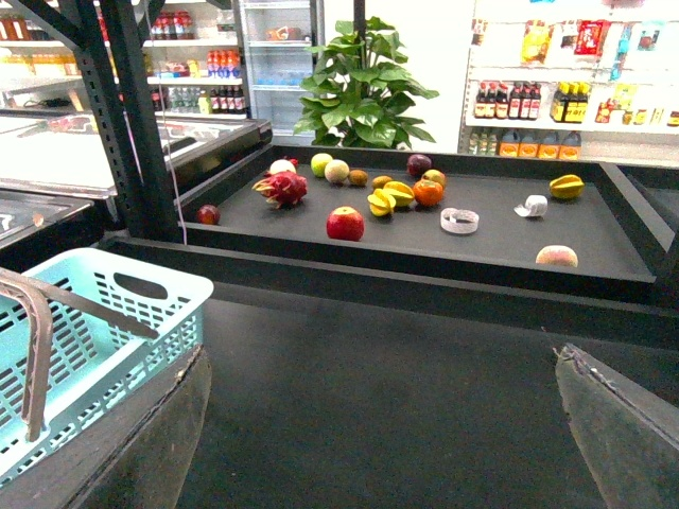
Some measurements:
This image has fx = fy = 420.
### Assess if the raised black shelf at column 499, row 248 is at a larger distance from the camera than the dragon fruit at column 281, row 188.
no

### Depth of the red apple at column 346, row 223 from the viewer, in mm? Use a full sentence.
Relative to the camera, the red apple at column 346, row 223 sits at a depth of 1021 mm.

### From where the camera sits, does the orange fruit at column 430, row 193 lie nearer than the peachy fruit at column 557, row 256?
no

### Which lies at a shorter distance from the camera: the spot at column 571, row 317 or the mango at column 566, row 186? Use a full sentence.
Of the spot at column 571, row 317 and the mango at column 566, row 186, the camera is closer to the spot at column 571, row 317.

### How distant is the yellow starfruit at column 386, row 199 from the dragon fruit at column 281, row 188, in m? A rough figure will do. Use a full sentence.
Between the dragon fruit at column 281, row 188 and the yellow starfruit at column 386, row 199, the distance is 0.30 m.

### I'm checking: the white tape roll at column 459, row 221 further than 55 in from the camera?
no

